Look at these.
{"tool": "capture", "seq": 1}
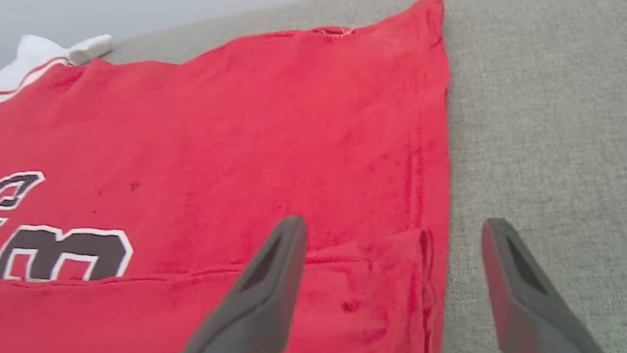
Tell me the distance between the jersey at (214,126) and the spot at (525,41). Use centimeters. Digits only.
18.0
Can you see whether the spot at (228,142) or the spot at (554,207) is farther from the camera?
spot at (228,142)
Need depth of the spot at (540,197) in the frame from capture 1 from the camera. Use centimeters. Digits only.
17.5
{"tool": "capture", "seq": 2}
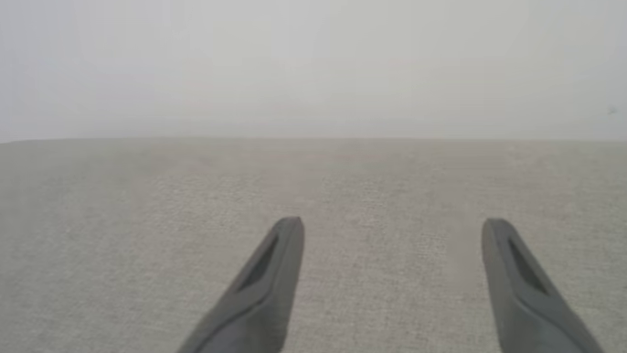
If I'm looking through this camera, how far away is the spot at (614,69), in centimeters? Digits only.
47.4
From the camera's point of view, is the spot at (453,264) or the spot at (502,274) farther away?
spot at (453,264)
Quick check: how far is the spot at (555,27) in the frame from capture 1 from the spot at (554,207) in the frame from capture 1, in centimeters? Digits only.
11.9
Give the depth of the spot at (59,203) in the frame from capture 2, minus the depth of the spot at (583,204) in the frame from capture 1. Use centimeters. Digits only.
26.3
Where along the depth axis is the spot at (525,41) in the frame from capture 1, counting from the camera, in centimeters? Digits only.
23.1
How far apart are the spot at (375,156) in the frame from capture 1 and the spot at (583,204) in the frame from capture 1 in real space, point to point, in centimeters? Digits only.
9.3
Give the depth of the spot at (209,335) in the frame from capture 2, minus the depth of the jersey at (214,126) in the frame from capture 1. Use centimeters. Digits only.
-18.6
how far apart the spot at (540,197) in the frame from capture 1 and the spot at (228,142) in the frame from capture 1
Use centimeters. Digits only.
16.2
